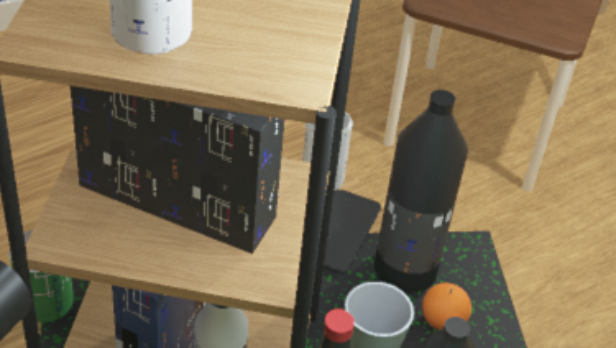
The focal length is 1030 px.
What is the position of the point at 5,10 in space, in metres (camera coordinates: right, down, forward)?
(-0.697, -0.377, 2.321)

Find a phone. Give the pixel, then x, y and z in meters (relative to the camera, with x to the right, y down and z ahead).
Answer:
[349, 228], at (0.058, 0.079, 1.497)

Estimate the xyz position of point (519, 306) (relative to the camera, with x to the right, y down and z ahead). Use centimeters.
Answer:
(49.1, 30.7, 248.1)

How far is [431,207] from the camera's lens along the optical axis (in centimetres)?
131.8

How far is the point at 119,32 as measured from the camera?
0.882m

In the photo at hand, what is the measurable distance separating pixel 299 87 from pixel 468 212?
73.37 inches

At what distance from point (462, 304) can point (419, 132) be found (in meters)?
0.244

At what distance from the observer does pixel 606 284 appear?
8.373 feet

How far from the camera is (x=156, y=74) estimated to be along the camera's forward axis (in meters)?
0.875

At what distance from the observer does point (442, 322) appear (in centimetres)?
135.8

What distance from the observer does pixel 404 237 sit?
136.2cm

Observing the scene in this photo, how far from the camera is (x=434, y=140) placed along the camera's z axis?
1261 mm

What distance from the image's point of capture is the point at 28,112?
163.2 centimetres

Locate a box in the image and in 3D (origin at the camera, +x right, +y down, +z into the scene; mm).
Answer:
(181, 163), at (-128, -11, 1041)
